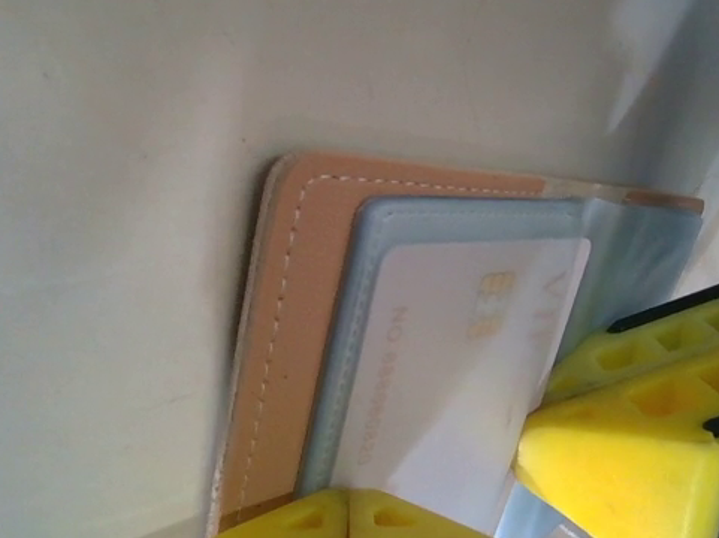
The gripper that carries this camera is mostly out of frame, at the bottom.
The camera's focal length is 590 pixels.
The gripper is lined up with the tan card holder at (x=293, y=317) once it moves 1 centimetre left and 4 centimetres up.
